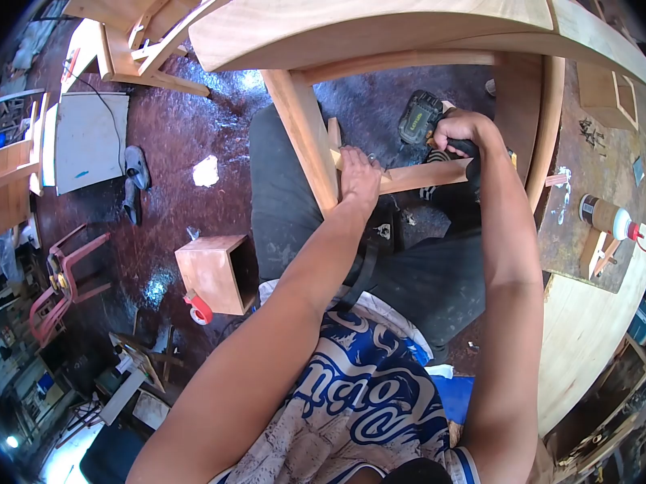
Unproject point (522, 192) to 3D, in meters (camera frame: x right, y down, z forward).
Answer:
(0.261, -0.070, 0.244)

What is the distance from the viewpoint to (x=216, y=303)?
104.3 cm

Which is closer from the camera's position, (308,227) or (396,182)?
(308,227)

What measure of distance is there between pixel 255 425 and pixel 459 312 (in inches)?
15.46

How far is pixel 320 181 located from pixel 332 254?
5.21 inches

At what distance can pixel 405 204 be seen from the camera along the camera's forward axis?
91.9 cm

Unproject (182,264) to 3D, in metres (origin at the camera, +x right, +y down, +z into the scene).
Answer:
(-0.635, 0.095, 0.994)

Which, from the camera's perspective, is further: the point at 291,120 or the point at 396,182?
the point at 396,182

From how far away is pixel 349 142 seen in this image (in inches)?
35.01

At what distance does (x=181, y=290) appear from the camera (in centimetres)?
135.6

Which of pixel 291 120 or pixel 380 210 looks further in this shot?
pixel 380 210

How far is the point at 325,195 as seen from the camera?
40.0 centimetres

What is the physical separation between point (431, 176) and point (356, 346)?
17.03 inches

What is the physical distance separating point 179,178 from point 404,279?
1150mm

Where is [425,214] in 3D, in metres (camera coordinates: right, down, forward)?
(0.409, -0.113, 0.931)

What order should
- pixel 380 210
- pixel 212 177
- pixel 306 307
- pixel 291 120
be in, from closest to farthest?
pixel 306 307
pixel 291 120
pixel 380 210
pixel 212 177

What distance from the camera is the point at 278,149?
425mm

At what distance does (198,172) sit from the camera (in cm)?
104.9

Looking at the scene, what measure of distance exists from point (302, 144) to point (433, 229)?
0.786m

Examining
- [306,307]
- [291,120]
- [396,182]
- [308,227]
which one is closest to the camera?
[306,307]

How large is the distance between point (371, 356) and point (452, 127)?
1.192ft

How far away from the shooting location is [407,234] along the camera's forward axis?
972mm

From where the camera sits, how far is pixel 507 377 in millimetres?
169
